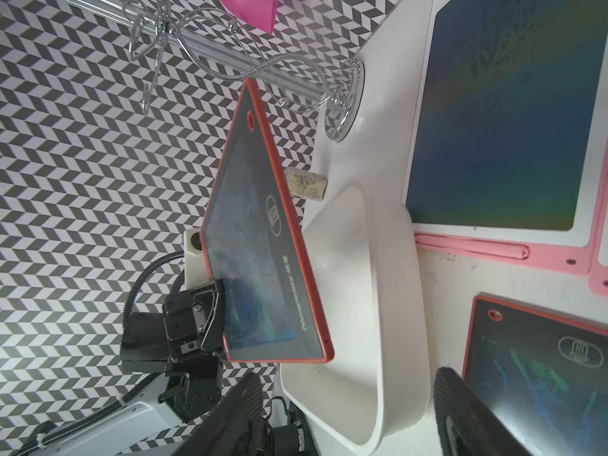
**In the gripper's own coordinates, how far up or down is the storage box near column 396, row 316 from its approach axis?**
down 0.068 meters

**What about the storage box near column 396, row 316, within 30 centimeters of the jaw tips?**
yes

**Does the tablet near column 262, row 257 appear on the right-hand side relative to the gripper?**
no

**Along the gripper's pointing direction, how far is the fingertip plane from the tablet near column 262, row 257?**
0.067 meters

